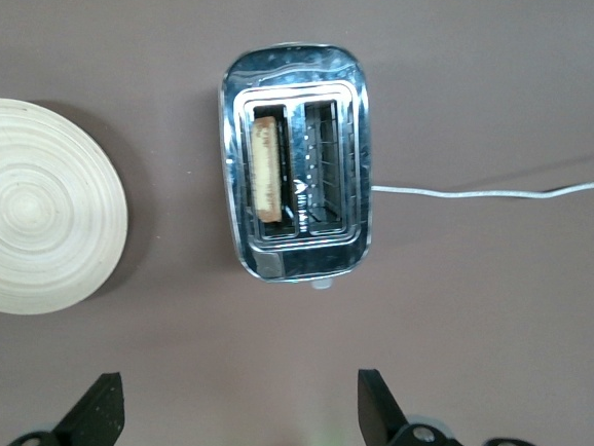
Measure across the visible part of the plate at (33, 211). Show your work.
Real span ~ 30.1 cm
Edge pixels: (31, 104), (31, 313)
Span in the image = 313 - 104 = 209 px
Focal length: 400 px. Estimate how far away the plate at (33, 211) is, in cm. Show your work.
Distance = focal length * real span / span in the image = 400 * 30.1 / 209 = 57.6 cm
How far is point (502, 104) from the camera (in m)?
0.59
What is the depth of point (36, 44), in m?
0.54
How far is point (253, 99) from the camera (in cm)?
39.7
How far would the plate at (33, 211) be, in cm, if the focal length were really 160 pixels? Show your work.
Distance = focal length * real span / span in the image = 160 * 30.1 / 209 = 23.0 cm
